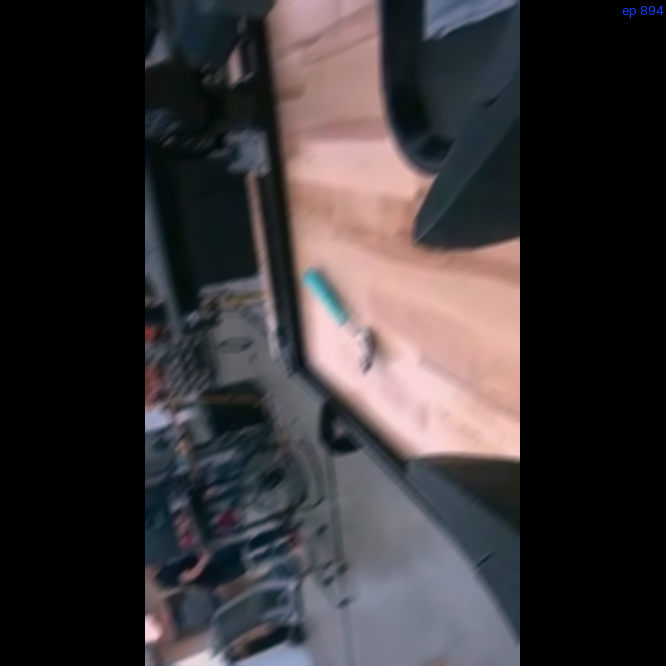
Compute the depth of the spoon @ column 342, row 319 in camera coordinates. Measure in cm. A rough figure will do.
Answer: approx. 63 centimeters
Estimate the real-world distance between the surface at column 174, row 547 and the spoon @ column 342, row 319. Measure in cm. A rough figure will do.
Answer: approx. 341 centimeters
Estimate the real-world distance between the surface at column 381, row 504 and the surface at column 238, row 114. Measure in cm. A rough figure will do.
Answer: approx. 248 centimeters
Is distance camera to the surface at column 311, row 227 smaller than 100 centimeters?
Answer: yes
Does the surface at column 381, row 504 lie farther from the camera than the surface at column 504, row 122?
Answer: yes
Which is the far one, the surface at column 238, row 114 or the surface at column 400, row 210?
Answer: the surface at column 238, row 114
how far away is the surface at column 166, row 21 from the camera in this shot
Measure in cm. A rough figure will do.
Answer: approx. 92 centimeters
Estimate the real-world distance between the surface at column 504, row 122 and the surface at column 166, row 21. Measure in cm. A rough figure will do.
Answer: approx. 101 centimeters
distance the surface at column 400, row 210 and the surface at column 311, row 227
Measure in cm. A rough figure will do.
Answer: approx. 22 centimeters
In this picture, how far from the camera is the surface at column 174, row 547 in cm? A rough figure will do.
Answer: approx. 348 centimeters
